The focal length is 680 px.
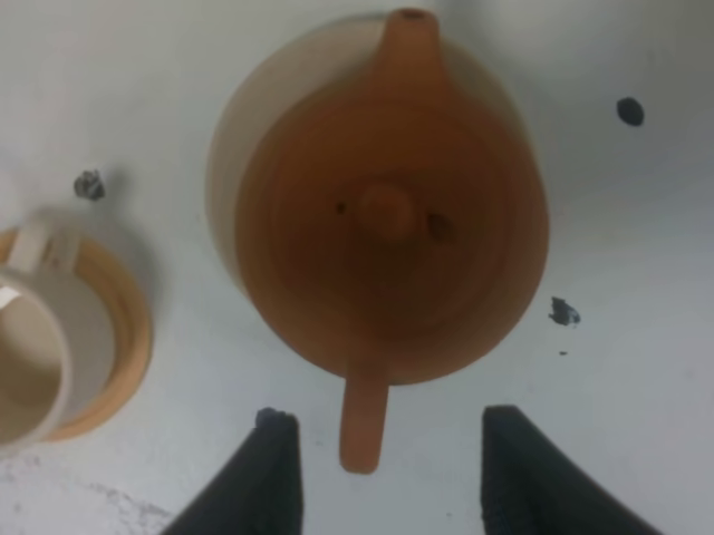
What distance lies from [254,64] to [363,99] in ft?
0.234

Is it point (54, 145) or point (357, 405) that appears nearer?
point (357, 405)

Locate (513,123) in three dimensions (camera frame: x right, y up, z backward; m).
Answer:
(0.051, 0.049, -0.228)

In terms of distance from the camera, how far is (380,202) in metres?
0.164

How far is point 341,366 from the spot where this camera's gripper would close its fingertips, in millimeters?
58

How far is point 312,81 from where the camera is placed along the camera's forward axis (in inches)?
8.82

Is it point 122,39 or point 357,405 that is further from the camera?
point 122,39

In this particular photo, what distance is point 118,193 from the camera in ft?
0.767

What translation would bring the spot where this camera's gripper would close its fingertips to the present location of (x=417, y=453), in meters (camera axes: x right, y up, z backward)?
(0.018, -0.035, -0.120)

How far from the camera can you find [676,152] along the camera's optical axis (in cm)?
23.1

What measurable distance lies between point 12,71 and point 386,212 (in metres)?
0.149

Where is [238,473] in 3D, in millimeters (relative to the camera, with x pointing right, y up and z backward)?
(-17, -28, -94)

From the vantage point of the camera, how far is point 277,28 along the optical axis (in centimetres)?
22.8

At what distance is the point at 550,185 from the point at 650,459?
103mm

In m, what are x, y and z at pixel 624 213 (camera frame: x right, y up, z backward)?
(0.090, 0.019, -0.233)

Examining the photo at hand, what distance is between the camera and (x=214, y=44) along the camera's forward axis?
0.229 m

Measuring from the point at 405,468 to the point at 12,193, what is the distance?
0.165 m

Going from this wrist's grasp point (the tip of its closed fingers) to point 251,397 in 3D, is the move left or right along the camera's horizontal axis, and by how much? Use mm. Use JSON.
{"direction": "left", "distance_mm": 41}

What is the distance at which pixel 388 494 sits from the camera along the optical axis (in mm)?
242

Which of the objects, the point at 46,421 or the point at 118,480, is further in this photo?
the point at 118,480

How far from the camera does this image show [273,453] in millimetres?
100

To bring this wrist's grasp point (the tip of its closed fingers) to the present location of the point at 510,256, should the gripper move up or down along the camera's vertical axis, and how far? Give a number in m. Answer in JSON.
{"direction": "up", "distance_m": 0.033}

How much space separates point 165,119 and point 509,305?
0.132 metres

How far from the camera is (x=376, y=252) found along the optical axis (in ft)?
0.548

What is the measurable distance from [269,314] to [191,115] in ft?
0.286
